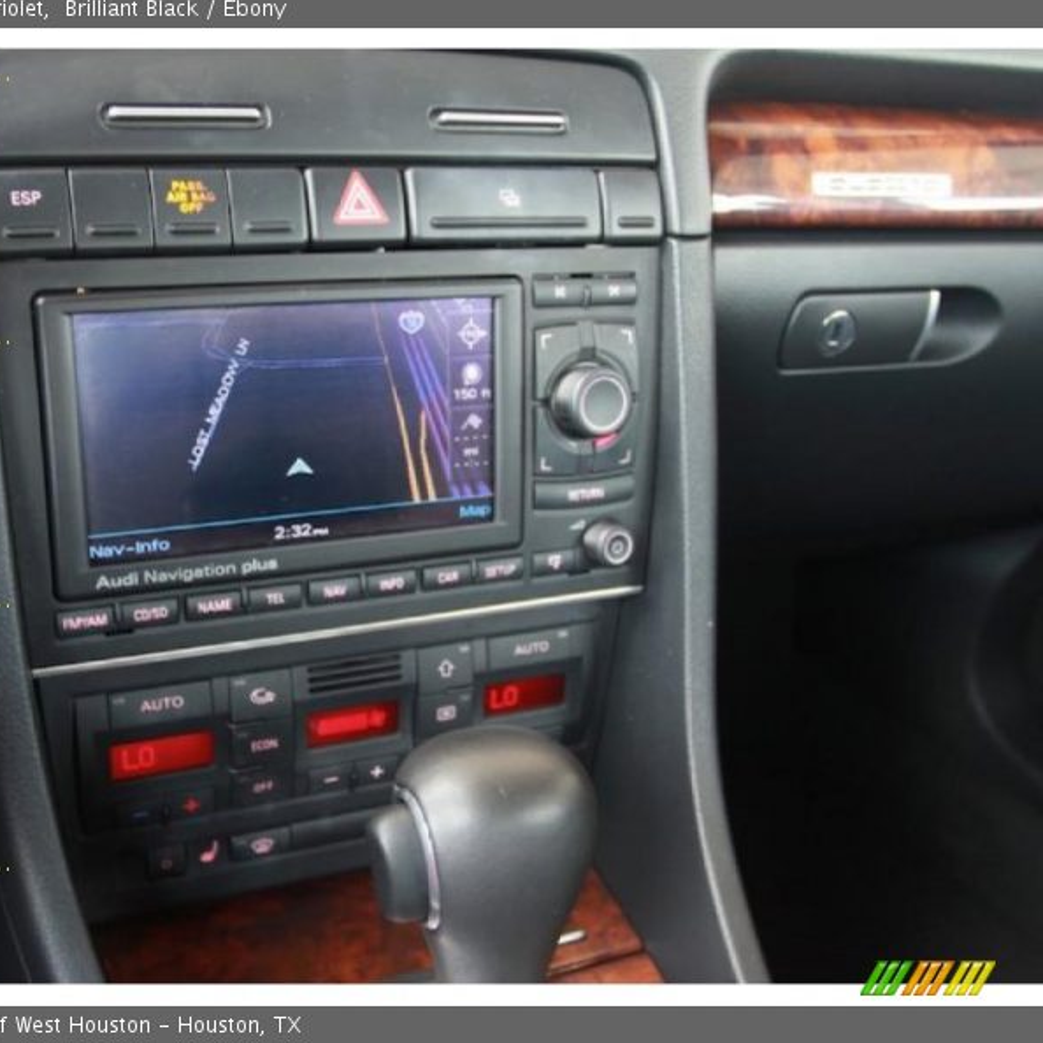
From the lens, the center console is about 69.7 cm away.
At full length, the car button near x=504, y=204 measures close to 6.9 cm.
